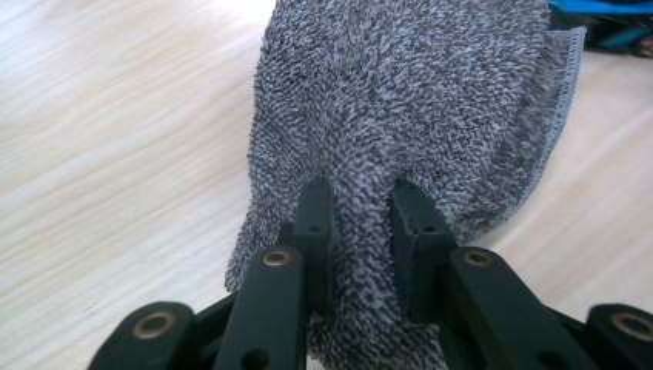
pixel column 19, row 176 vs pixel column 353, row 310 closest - pixel column 353, row 310
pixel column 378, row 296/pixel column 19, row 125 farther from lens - pixel column 19, row 125
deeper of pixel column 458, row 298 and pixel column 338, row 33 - pixel column 338, row 33
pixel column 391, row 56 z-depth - 101 millimeters
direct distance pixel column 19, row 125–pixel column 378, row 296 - 218 millimeters
